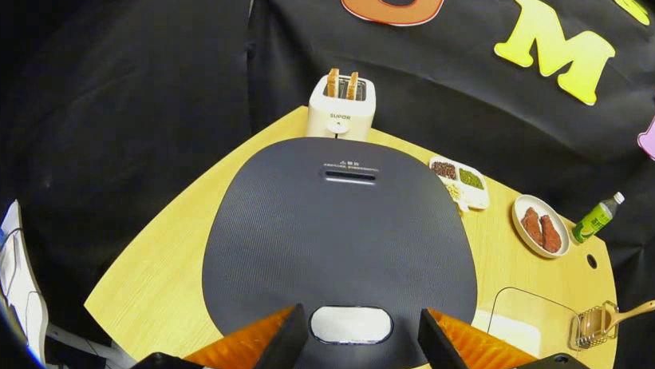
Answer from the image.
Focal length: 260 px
Q1. Tell me the distance from the viewpoint to the point at (274, 199). (in mm) Answer in a sentence.
A1. I'd estimate 196 mm.

Q2. How far back from the lens is the point at (558, 93) in mm? Answer in a sentence.
A2. Its depth is about 425 mm.

Q3. Depth to the point at (447, 135), please. (in mm) Tell me briefly.
A3. 659 mm, roughly.

Q4. Which is further off, the point at (393, 112) or the point at (499, 105)? Answer in a sentence.
A4. The point at (393, 112) is farther.

Q5. Distance, the point at (499, 105) to the point at (274, 199) in mm? Answer in a sentence.
A5. They're about 653 mm apart.

Q6. Could you tell me how far apart the point at (558, 93) and the point at (393, 112) really are in mm? Tell me briefly.
A6. 488 mm

